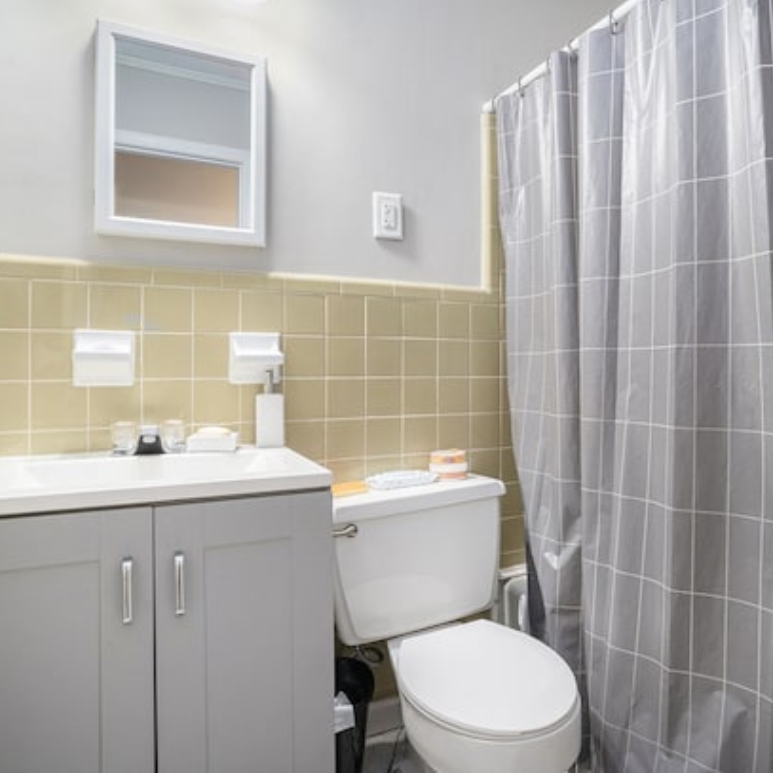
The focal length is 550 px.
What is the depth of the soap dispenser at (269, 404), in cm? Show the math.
Edge pixels: (270, 369), (270, 448)
Physical size ≈ 20.0 cm
Apparent size = 448 - 369 = 79 px
Distance from the camera = focal length × physical size / apparent size = 550 × 20.0 / 79 = 139.2 cm
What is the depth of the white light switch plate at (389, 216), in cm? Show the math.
Edge pixels: (387, 192), (387, 239)
Physical size ≈ 13.7 cm
Apparent size = 239 - 192 = 47 px
Distance from the camera = focal length × physical size / apparent size = 550 × 13.7 / 47 = 160.3 cm
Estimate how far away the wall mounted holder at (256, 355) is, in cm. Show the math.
Edge pixels: (228, 358), (284, 358)
Physical size ≈ 14.3 cm
Apparent size = 284 - 228 = 56 px
Distance from the camera = focal length × physical size / apparent size = 550 × 14.3 / 56 = 140.4 cm
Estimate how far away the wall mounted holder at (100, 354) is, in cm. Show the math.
Edge pixels: (72, 358), (135, 358)
Physical size ≈ 14.4 cm
Apparent size = 135 - 72 = 63 px
Distance from the camera = focal length × physical size / apparent size = 550 × 14.4 / 63 = 125.7 cm
